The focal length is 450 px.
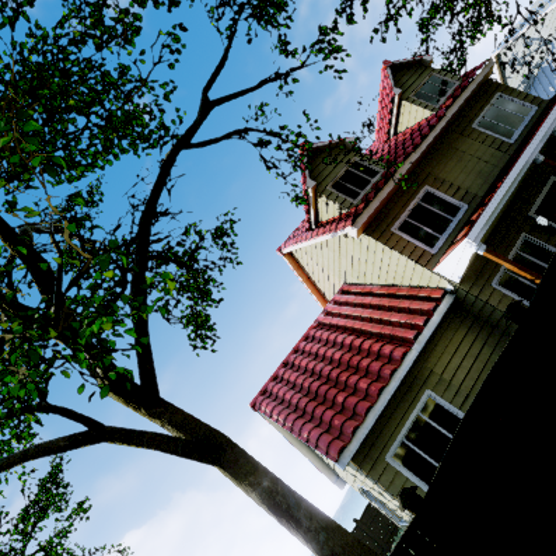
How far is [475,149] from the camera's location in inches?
538

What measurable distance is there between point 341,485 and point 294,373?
496 centimetres

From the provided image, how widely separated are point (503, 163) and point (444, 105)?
9.31ft

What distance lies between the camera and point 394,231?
12.6 m

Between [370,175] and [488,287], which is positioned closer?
[488,287]

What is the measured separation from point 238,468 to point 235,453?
0.87ft

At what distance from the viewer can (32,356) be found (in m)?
4.42

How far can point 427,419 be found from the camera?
11.1 m

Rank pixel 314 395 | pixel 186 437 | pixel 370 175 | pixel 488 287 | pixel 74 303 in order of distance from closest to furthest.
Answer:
pixel 74 303 < pixel 186 437 < pixel 488 287 < pixel 314 395 < pixel 370 175

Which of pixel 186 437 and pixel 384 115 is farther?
pixel 384 115

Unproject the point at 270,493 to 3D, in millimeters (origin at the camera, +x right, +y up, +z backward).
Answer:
(-91, -3648, -8079)

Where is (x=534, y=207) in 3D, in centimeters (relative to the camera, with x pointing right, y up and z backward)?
(736, 202, -1241)

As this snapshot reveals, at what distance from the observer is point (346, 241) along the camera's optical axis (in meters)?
13.8

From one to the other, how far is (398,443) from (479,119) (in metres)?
10.4

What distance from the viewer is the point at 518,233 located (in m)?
12.1

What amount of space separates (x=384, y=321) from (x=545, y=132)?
6652mm

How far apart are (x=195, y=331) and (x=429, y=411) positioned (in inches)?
261

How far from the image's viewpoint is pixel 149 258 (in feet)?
34.9

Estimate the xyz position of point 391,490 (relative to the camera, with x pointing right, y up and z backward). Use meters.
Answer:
(2.59, -4.75, -10.53)

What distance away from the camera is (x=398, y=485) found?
1057 centimetres

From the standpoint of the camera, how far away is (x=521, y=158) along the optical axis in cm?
1080

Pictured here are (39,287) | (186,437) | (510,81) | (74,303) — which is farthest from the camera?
(510,81)

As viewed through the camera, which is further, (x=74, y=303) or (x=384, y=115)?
(x=384, y=115)
